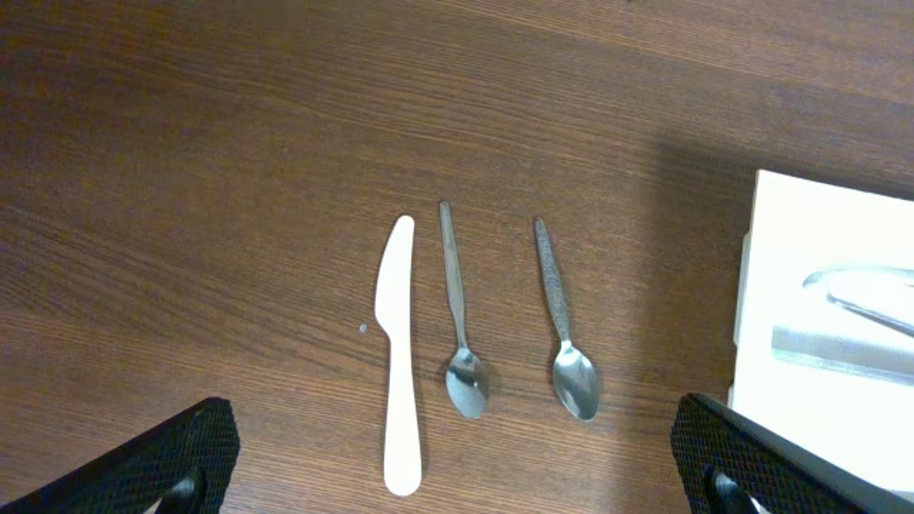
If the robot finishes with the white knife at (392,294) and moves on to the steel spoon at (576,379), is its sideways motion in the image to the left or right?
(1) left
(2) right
(2) right
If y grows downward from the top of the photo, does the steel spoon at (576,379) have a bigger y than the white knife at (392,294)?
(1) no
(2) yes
(2) yes
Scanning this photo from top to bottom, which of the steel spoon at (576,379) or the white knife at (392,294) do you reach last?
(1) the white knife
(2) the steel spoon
(2) the steel spoon
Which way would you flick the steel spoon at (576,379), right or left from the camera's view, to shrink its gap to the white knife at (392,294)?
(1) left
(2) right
(1) left
